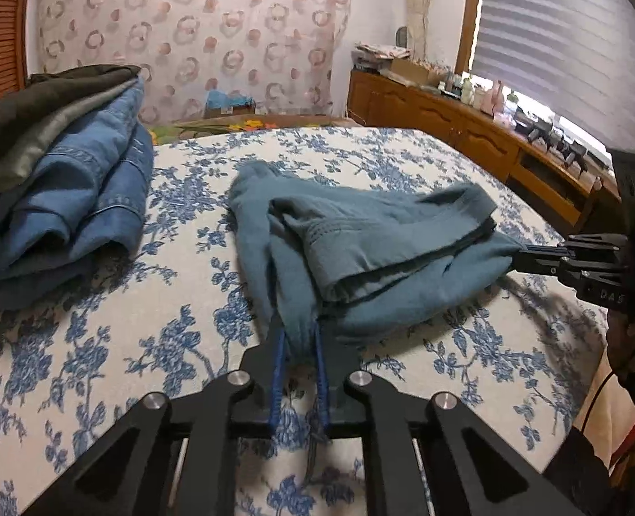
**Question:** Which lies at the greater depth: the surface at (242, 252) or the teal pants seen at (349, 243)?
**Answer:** The surface at (242, 252)

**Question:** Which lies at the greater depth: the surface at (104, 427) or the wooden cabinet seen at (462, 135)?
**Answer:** The wooden cabinet seen at (462, 135)

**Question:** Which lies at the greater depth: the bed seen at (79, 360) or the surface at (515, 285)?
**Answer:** The surface at (515, 285)

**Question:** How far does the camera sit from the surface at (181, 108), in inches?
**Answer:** Around 62.3 in

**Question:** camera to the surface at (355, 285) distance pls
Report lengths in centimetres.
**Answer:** Around 13.4 cm

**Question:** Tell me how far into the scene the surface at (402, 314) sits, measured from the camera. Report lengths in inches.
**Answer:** Around 5.4 in

